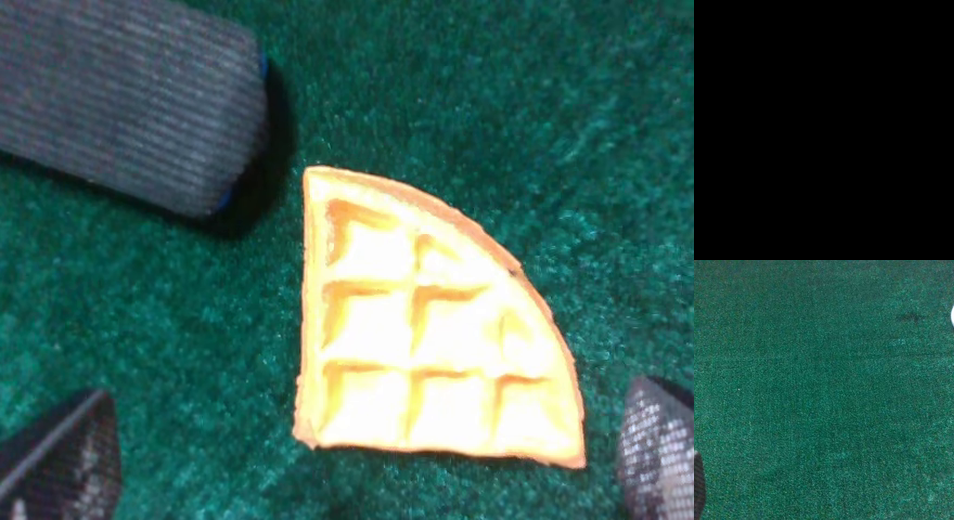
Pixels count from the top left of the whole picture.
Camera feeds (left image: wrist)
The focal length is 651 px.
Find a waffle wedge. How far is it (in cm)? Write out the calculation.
Pixel: (429, 367)
Edges: (301, 305), (557, 325)
Apparent size = sqrt((557 - 301)^2 + (325 - 305)^2) = 257 px
Real size: about 7.2 cm
Distance from the camera = focal length * real size / apparent size = 651 * 7.2 / 257 = 18.2 cm
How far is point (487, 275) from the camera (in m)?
0.176
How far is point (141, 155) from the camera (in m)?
0.185
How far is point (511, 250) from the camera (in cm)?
21.0
